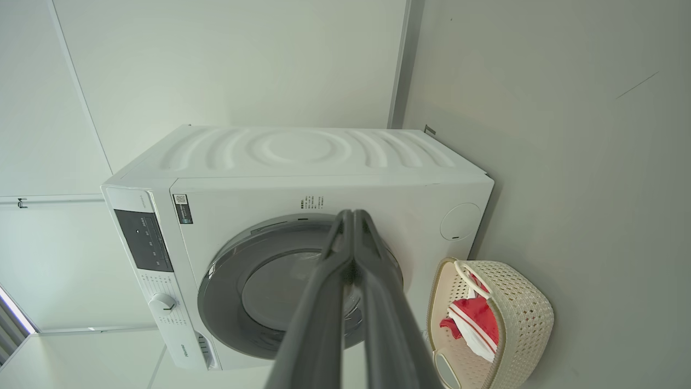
I'd like the distance from the camera to the surface at (150, 254). Measure in cm. Reply in plain English.
=> The distance between the lens and the surface at (150, 254) is 42.9 cm.
how far the surface at (270, 170) from the surface at (383, 189)
Measure in cm. Reply in plain English.
=> From the surface at (270, 170) to the surface at (383, 189) it is 19.0 cm.
How far is the surface at (150, 254) away from the surface at (238, 227)? Measure in cm. Reply in plain English.
=> The estimated distance from the surface at (238, 227) to the surface at (150, 254) is 15.5 cm.
